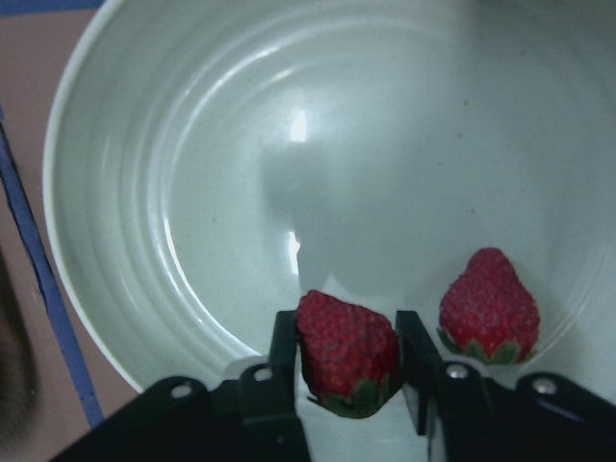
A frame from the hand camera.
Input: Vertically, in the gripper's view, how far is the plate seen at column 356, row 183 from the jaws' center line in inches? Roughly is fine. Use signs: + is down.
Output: -2
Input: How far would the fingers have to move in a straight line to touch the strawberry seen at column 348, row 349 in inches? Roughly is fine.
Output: 1
